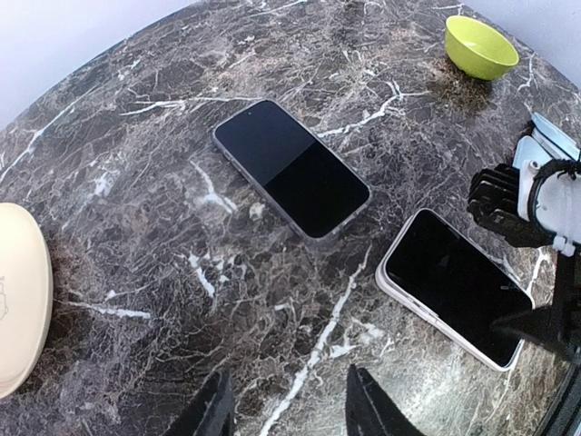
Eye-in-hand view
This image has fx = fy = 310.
Operator: Quick one: depth of the point at (551, 273)?
Robot: ~23.0 cm.
Operator: 50 cm — is the point at (249, 52) closer than that to the camera? Return a boolean.
Robot: True
Operator: How far is the point at (303, 214) from me, looking through this camera?
Robot: ~24.7 cm.
Operator: What is the depth value of the point at (312, 294)?
Robot: ~23.1 cm.
Operator: Would you say the point at (248, 254) or the point at (169, 87) is farther from the camera?
Robot: The point at (169, 87).
Operator: Report the depth value at the point at (100, 269).
Robot: ~23.7 cm.
